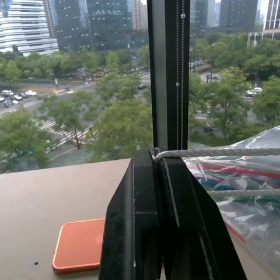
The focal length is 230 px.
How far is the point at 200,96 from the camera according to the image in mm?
1130

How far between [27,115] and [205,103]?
2.760ft

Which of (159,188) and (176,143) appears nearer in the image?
(159,188)

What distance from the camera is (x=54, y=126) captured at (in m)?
1.044

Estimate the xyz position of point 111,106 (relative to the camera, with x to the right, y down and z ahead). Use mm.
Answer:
(-130, -154, 1039)

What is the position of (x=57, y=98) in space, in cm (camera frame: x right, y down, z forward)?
(-36.1, -18.4, 100.1)

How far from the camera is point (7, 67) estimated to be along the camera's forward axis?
930mm

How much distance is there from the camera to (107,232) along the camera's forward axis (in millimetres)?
61

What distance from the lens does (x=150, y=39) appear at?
830 millimetres

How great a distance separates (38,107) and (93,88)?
25.9 cm

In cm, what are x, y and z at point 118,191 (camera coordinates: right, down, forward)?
(-0.7, 1.7, 7.4)

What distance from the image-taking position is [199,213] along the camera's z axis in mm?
64

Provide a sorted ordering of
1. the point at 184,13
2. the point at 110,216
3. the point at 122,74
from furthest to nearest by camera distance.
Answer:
the point at 122,74 → the point at 184,13 → the point at 110,216

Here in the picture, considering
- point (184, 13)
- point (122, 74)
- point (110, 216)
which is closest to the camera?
point (110, 216)

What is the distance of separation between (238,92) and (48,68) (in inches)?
35.24

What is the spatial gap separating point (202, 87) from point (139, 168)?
1.108 metres

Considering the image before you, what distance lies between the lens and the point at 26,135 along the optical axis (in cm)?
104.0

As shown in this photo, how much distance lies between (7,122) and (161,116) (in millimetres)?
690

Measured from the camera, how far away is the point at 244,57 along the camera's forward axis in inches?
42.68

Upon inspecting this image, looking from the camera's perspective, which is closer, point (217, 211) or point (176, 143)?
point (217, 211)

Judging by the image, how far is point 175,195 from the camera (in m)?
0.067
